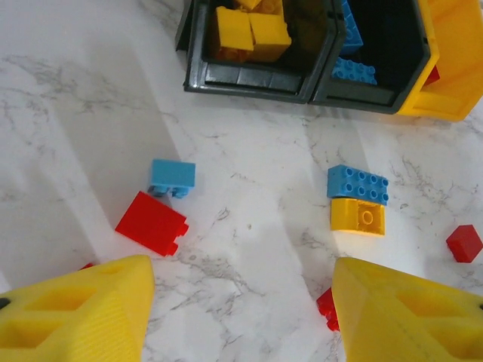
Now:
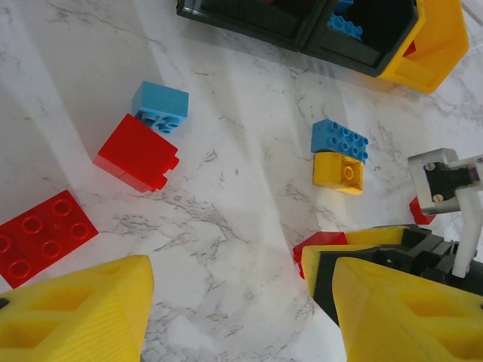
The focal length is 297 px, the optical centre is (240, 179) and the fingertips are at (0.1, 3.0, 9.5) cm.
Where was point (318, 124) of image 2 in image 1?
[332, 170]
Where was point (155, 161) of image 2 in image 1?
[166, 229]
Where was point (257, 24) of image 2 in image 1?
[261, 86]
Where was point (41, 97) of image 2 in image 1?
[72, 180]
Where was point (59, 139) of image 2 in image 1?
[86, 215]
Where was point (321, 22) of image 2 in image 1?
[324, 74]
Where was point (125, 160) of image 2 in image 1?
[140, 232]
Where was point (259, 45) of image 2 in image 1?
[267, 101]
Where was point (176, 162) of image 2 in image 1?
[186, 228]
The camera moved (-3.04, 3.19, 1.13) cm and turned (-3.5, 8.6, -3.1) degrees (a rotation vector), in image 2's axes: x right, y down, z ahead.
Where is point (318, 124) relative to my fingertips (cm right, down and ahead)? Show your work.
In image 1: (332, 170)
Lens distortion: small
Without the rotation = (332, 170) rotated by (3.5, -8.6, 3.1) degrees = (286, 156)
Shift in x = 286 − 318 = -32 px
Pixels from centre = 286 − 240 = 46 px
Depth = (focal length × move right − pixels from centre × move ahead) / shift = (297 × (-3.04) − 46 × 1.13) / (-32) = (-902.88 − 51.98) / (-32) = -954.86 / (-32) = 29.8 cm
Right of the camera = (x − centre x) × depth / focal length = (318 − 240) × 29.8 / 297 = 7.8 cm
Down from the camera = (y − centre y) × depth / focal length = (124 − 179) × 29.8 / 297 = -5.5 cm
Offset = (right, down, depth) − fingertips = (7.8, -5.5, 29.8) − (0.1, 3.0, 9.5) = (7.7, -8.5, 20.3) cm
Between the fingers? no
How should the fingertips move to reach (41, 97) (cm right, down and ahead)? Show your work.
In image 1: (72, 180)
Lens distortion: small
Without the rotation = (72, 180) rotated by (3.5, -8.6, 3.1) degrees = (7, 150)
Shift in y = 150 − 97 = 53 px
Pixels from centre = 150 − 179 = -29 px
Depth = (focal length × move down − pixels from centre × move ahead) / shift = (297 × 3.19 − (-29) × 1.13) / 53 = (947.43 − (-32.77)) / 53 = 980.2 / 53 = 18.5 cm
Right of the camera ≈ -12.6 cm
Down from the camera ≈ -5.2 cm
Offset = (right, down, depth) − fingertips = (-12.6, -5.2, 18.5) − (0.1, 3.0, 9.5) = (-12.7, -8.2, 9.0) cm
Between the fingers? no
